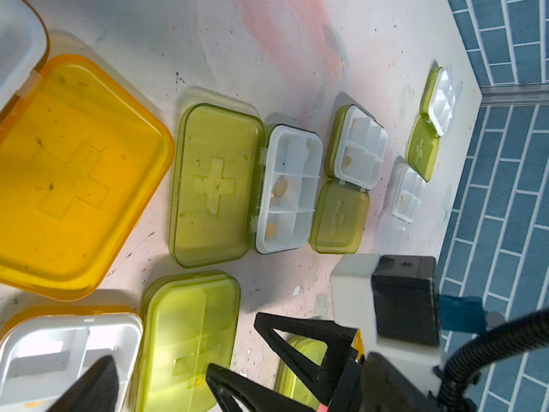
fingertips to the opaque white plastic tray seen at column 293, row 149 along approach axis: 6.2 in
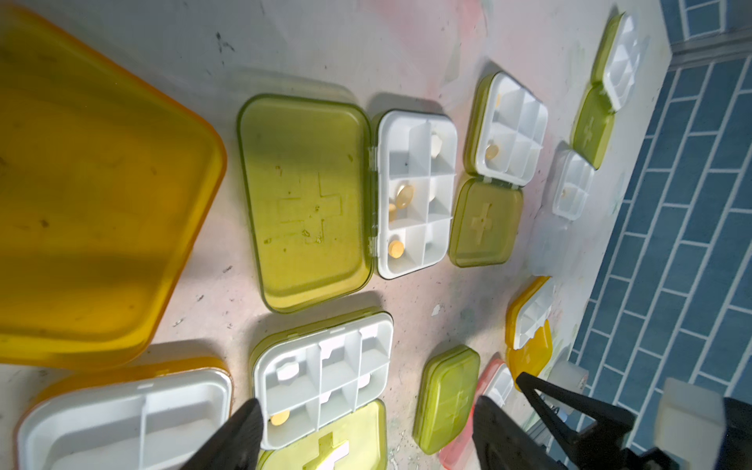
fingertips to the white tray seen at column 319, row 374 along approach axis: 2.0 in
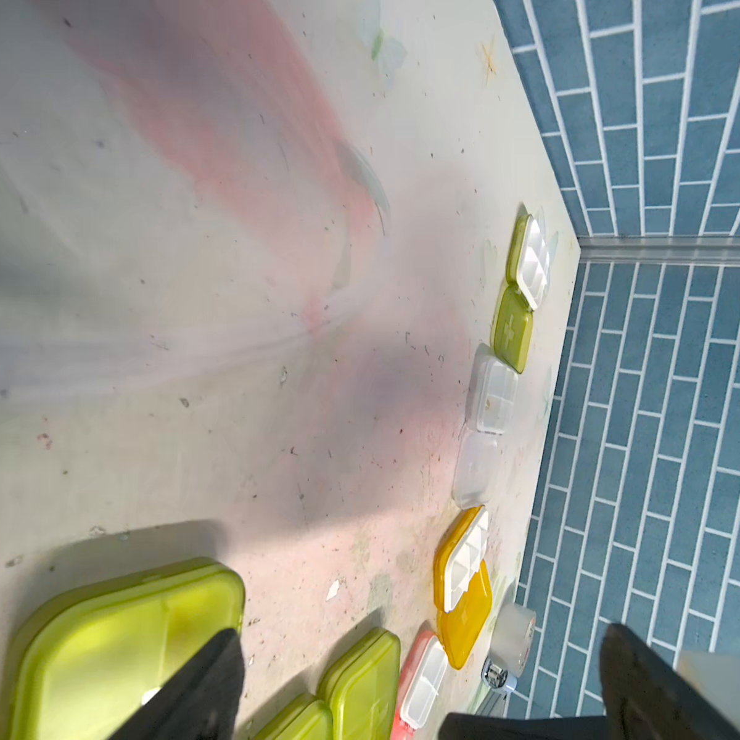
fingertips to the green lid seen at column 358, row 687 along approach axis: 3.8 in
